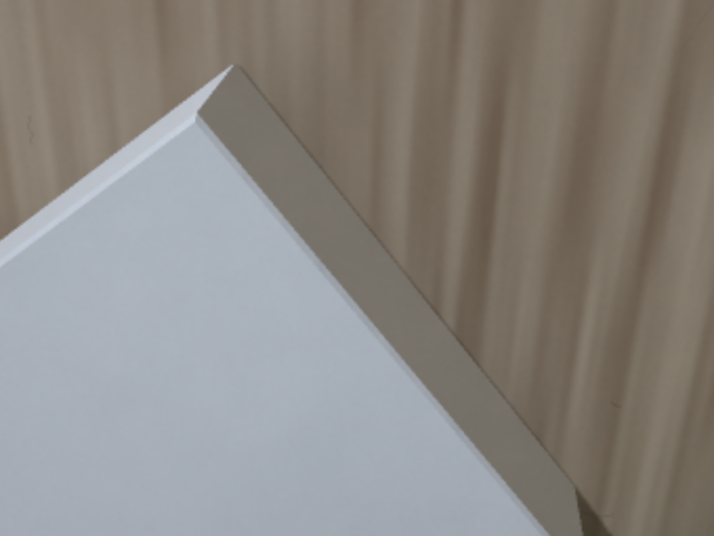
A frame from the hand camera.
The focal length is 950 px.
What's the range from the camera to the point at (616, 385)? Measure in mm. Close to 179 mm.
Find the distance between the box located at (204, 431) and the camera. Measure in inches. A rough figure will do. Close to 6 in.
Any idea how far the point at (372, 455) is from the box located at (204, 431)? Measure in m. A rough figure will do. 0.03 m
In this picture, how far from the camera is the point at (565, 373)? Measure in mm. Roughly 179 mm.
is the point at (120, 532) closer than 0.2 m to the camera yes
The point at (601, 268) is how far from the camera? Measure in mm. Close to 168 mm.
